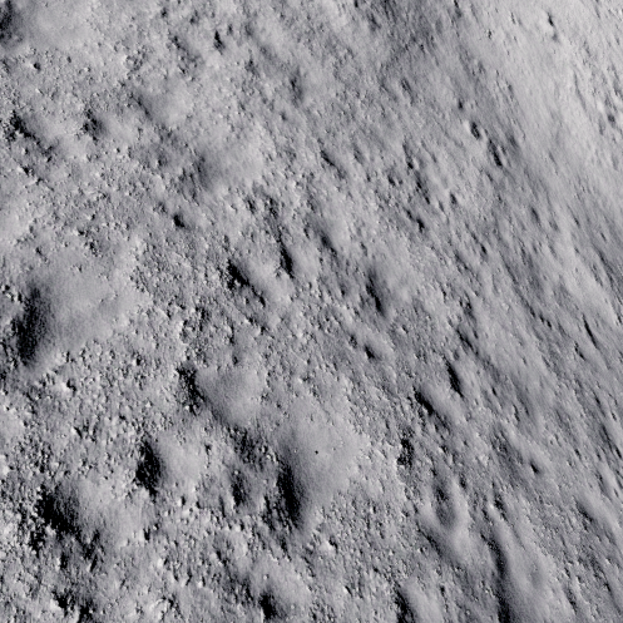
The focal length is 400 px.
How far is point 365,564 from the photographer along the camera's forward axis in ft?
18.7

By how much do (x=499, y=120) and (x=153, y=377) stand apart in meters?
14.4

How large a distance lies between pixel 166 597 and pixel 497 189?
41.3 feet

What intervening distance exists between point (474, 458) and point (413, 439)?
1.40 m

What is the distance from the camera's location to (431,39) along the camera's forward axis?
14.0 metres

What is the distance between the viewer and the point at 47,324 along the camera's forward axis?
533cm

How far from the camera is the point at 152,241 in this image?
6.52 meters

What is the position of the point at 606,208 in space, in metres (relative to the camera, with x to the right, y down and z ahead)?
(11.24, -3.93, 15.31)

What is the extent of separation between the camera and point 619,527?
27.2 feet

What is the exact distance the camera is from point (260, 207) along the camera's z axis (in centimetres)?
787

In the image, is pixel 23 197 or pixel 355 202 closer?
pixel 23 197

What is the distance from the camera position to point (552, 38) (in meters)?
19.1

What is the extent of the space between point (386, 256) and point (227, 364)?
14.7ft

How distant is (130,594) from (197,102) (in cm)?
844

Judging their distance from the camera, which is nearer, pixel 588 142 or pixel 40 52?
pixel 40 52

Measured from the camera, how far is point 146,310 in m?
5.98

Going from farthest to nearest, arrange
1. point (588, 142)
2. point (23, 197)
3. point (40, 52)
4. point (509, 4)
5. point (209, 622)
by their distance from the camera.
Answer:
1. point (509, 4)
2. point (588, 142)
3. point (40, 52)
4. point (23, 197)
5. point (209, 622)

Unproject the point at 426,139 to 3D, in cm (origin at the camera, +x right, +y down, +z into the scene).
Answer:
(333, -497, 1158)

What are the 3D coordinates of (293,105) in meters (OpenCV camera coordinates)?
(-0.42, -4.94, 9.60)

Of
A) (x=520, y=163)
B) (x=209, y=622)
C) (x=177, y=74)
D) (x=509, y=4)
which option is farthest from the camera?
(x=509, y=4)

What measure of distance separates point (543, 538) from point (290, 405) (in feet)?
17.5

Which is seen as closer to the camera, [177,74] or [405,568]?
[405,568]

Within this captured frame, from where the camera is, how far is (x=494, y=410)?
8236 millimetres
